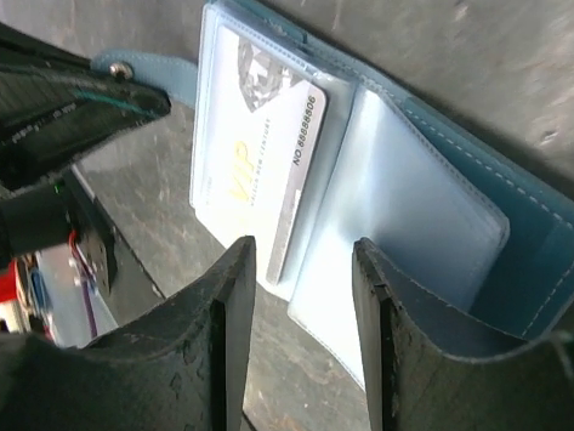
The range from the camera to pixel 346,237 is fifteen centimetres.
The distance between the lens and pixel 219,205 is twenty centimetres.
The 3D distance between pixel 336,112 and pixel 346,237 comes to four centimetres.
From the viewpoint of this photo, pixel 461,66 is eleven centimetres away.
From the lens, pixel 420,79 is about twelve centimetres away.
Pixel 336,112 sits fourteen centimetres from the camera.
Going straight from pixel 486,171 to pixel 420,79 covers three centimetres.
